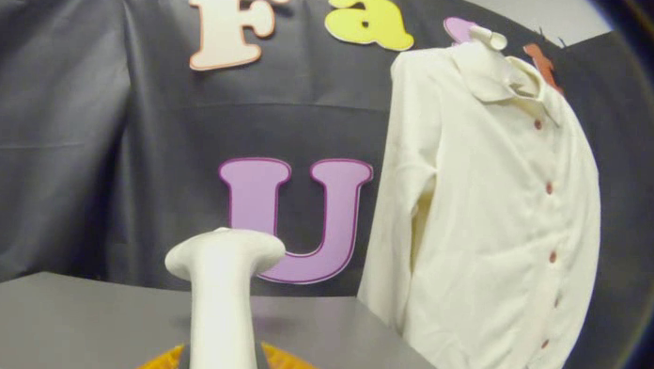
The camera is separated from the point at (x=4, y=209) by 27.8 cm.
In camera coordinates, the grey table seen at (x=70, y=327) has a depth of 19.0 cm.
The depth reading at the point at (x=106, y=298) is 29.4 cm.
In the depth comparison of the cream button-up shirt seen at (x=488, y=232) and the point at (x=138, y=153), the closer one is the cream button-up shirt seen at (x=488, y=232).
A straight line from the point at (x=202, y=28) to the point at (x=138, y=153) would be 40.3 cm long.
